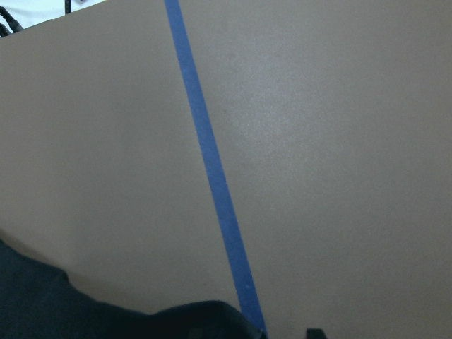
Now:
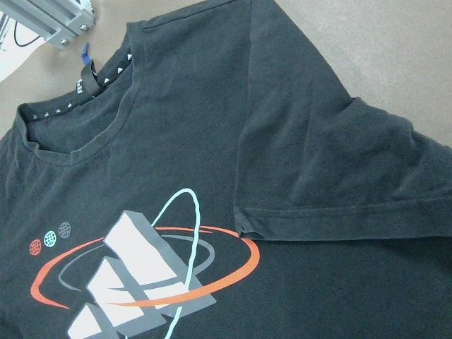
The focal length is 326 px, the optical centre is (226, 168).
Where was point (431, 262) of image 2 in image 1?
out of view
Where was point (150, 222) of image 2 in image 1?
out of view
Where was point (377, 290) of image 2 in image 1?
out of view
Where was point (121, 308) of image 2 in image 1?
out of view
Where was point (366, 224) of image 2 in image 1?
out of view
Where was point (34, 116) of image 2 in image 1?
out of view
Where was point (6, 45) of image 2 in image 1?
out of view
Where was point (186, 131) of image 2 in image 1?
out of view
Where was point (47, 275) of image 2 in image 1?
out of view
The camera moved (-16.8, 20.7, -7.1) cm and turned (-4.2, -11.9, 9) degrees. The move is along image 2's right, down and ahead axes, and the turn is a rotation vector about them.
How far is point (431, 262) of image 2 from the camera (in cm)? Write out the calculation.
Same point in image 1: out of view, so can't triangulate
Depth by eye ~ 22.0 cm
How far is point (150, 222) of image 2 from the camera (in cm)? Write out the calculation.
Same point in image 1: out of view, so can't triangulate
Depth by eye ~ 31.4 cm
